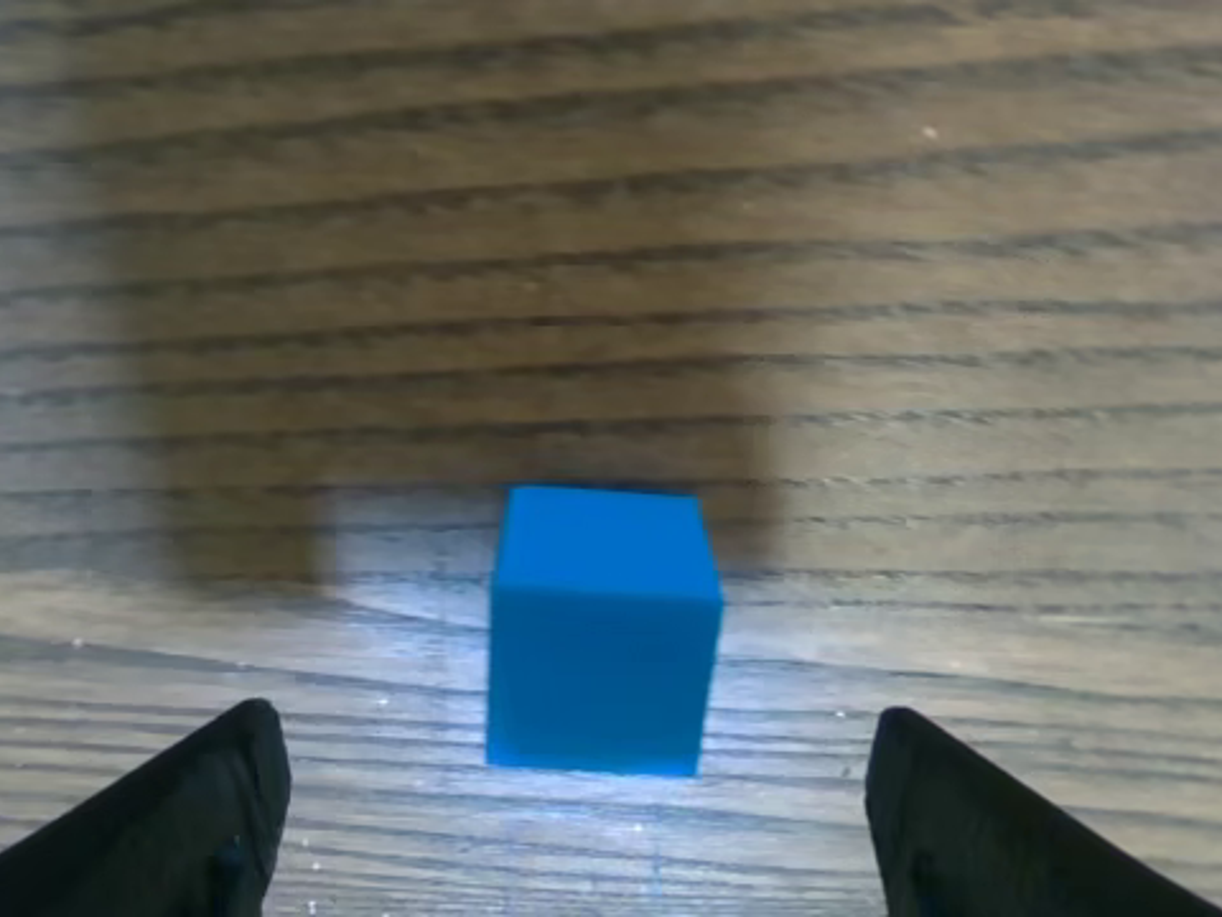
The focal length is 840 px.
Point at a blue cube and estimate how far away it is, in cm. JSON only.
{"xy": [602, 666], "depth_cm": 9.3}
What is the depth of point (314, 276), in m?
0.104
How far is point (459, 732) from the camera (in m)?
0.130
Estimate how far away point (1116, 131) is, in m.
0.100
